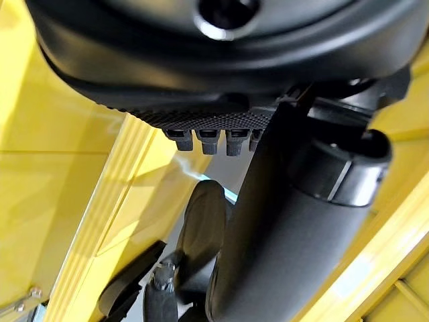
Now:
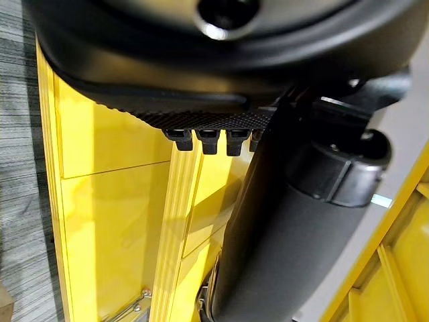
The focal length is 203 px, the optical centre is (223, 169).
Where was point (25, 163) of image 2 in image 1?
out of view
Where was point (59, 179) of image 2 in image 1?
out of view
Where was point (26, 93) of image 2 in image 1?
out of view
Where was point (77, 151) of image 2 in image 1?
out of view
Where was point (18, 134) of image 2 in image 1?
out of view
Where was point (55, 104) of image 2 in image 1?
out of view
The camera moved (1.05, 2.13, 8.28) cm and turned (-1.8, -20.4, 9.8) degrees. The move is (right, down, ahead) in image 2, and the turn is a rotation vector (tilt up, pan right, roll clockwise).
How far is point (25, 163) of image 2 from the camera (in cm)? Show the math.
In image 1: out of view, so can't triangulate
Estimated depth ≈ 64.5 cm
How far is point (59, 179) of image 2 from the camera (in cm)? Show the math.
In image 1: out of view, so can't triangulate
Estimated depth ≈ 54.8 cm
